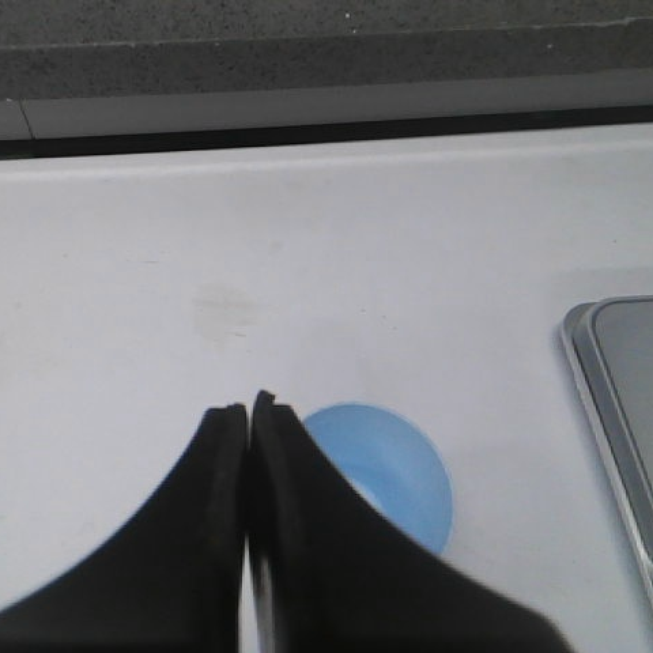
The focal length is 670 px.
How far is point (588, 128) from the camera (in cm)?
48.0
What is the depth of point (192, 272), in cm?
41.5
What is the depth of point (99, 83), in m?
0.402
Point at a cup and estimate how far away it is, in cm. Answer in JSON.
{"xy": [389, 471], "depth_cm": 30.2}
